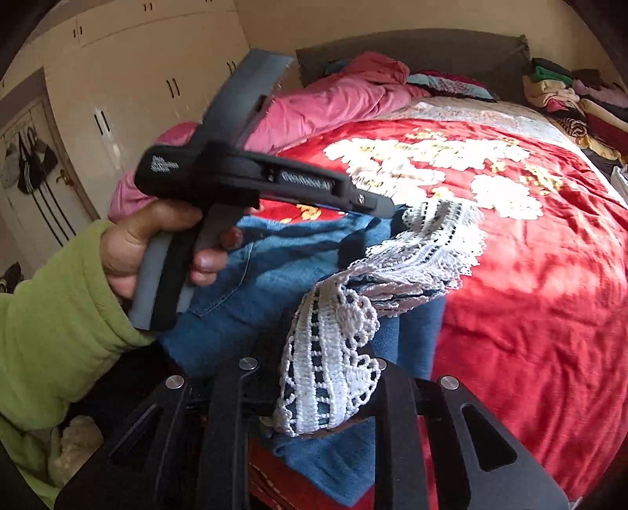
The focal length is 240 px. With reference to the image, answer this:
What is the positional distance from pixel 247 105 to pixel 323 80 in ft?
5.53

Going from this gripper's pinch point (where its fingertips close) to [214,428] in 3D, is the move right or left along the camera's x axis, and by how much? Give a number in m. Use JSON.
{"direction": "left", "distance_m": 0.027}

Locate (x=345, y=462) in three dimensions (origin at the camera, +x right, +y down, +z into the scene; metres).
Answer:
(0.020, 0.122, 0.105)

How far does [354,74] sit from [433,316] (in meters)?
1.56

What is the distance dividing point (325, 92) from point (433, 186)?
693 millimetres

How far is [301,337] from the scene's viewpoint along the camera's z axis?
0.08 metres

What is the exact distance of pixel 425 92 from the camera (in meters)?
1.16

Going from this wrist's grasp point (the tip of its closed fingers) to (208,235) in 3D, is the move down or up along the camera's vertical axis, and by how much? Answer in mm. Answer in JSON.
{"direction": "up", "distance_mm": 51}

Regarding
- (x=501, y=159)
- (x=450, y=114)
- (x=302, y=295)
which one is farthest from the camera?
(x=450, y=114)

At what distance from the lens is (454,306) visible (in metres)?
0.15

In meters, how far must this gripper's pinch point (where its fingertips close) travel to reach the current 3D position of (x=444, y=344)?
0.10

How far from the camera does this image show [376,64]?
116.6cm

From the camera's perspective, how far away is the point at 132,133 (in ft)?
4.86

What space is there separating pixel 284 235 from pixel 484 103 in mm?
1509

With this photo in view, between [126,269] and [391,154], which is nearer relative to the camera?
[126,269]

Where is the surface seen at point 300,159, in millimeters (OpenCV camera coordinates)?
(-19, -182, 417)

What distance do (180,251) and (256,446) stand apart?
0.15 metres

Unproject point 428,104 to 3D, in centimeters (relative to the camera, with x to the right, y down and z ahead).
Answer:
(53.4, -70.3, 84.4)

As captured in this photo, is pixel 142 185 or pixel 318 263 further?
pixel 318 263

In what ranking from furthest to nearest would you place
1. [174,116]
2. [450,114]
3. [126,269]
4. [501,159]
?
1. [174,116]
2. [450,114]
3. [501,159]
4. [126,269]

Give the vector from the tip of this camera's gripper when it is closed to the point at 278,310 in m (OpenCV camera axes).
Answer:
(-0.029, 0.007, 0.065)

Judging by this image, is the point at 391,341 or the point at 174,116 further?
the point at 174,116

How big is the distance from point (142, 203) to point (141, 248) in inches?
20.89

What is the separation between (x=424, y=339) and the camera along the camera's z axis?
13.7cm

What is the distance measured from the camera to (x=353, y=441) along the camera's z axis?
0.367 ft

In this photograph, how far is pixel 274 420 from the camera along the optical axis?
0.06 m

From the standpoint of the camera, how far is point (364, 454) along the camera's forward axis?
0.10 meters
